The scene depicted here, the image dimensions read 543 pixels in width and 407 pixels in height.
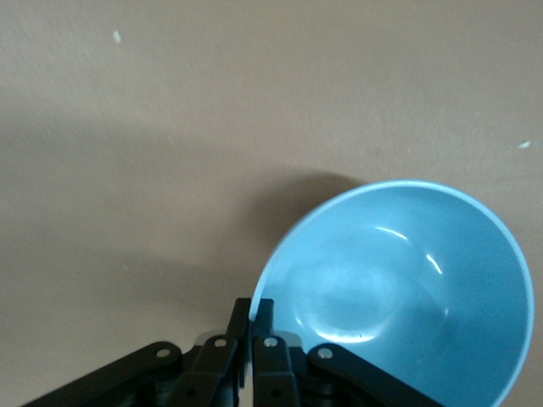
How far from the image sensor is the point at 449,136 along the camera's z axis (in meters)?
0.185

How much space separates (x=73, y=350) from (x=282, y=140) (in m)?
0.173

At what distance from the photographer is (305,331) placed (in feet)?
0.583

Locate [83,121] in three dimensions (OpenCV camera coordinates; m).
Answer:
(-0.100, -0.045, 0.171)

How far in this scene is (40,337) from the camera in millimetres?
189

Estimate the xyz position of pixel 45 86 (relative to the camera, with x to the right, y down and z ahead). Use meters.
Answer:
(-0.117, -0.062, 0.166)

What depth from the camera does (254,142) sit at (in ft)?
0.585

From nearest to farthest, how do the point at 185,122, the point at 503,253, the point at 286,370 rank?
the point at 286,370, the point at 503,253, the point at 185,122

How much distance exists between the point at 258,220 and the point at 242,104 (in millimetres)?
63

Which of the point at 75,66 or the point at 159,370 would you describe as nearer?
the point at 159,370

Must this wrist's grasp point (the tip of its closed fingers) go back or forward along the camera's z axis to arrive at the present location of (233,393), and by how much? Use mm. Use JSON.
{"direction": "back", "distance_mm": 51}

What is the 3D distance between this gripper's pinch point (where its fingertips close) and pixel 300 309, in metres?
0.028

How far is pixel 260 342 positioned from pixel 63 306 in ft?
0.441

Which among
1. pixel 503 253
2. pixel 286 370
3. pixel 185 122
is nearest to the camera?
pixel 286 370

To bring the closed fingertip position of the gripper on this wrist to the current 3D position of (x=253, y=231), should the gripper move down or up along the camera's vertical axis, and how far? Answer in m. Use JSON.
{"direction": "up", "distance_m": 0.049}

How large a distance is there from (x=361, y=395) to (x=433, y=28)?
181mm

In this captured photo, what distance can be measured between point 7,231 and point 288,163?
158 millimetres

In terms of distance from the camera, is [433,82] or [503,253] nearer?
[503,253]

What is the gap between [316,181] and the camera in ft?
0.605

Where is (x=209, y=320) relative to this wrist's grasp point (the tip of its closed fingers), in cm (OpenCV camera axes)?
(-2.8, 0.5, 3.0)

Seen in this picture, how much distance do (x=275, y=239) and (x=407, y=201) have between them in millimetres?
74

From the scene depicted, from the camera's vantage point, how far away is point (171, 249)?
7.31 inches

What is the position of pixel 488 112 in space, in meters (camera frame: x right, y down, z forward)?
(0.121, -0.054, 0.184)

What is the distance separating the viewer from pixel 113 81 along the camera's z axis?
168mm

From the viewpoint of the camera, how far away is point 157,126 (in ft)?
0.570

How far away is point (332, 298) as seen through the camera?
178 mm
